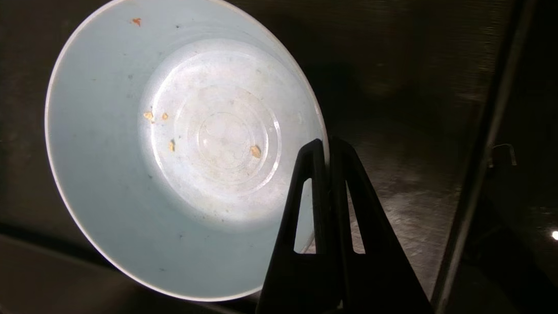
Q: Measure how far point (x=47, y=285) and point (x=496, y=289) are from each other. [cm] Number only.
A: 36.8
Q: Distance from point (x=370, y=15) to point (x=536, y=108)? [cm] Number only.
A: 10.1
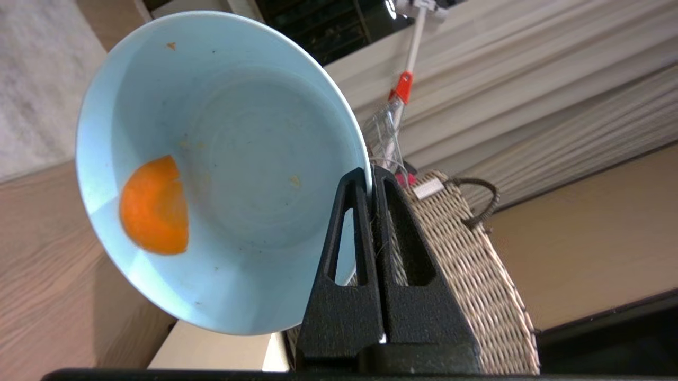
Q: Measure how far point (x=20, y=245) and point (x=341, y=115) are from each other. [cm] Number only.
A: 88.8
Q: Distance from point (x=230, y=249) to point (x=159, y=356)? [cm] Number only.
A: 76.1
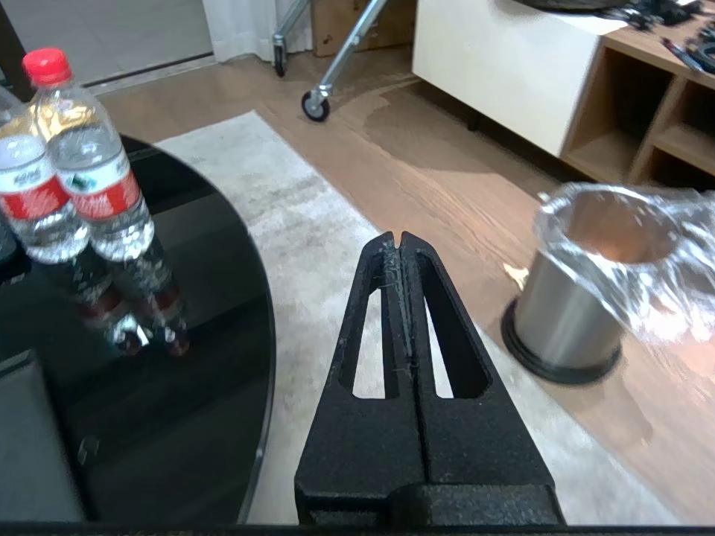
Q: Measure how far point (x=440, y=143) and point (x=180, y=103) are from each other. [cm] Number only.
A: 91.5
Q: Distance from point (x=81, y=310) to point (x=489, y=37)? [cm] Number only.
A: 118.4
